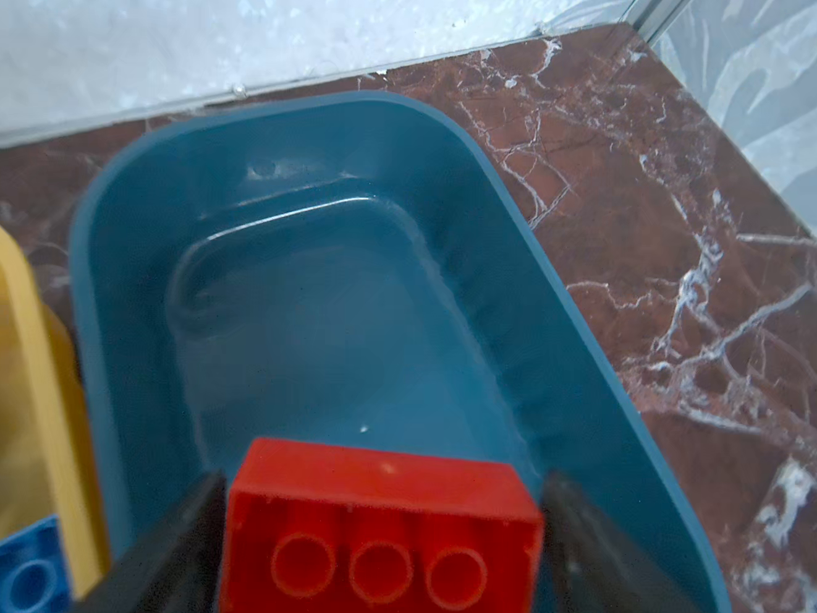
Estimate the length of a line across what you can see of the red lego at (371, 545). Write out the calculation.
Actual size ≈ 5.6 cm
Edges: (226, 533), (538, 560)
Apparent size = sqrt((538 - 226)^2 + (560 - 533)^2) = 313 px
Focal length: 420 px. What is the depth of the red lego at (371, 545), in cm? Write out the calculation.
Distance from the camera = focal length * actual size / apparent size = 420 * 5.6 / 313 = 7.5 cm
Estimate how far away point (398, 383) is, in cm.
20.2
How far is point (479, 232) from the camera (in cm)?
19.9
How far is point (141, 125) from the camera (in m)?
0.23
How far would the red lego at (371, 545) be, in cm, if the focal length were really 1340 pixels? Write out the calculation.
Distance from the camera = focal length * actual size / apparent size = 1340 * 5.6 / 313 = 24.0 cm
